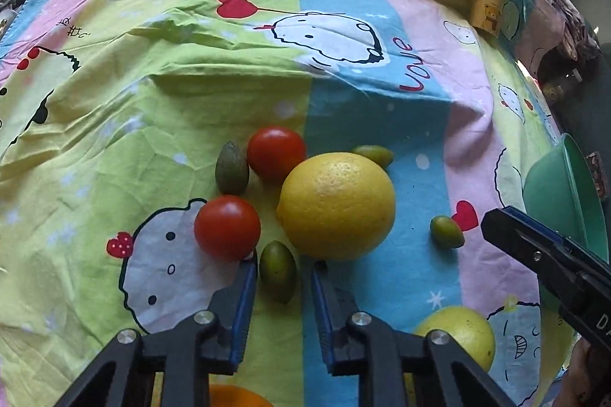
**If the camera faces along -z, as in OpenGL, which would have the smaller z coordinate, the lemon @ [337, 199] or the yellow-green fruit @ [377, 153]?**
the yellow-green fruit

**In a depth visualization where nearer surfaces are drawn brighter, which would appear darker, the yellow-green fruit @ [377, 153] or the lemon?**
the yellow-green fruit

